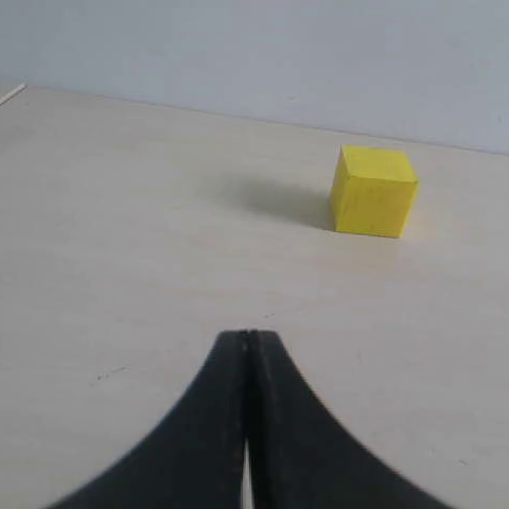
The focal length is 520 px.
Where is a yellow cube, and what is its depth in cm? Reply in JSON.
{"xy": [372, 190], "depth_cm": 44.9}
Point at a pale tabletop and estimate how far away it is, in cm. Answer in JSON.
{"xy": [68, 265], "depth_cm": 41.0}
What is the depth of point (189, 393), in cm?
8.8
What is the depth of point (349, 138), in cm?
65.4
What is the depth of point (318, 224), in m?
0.49
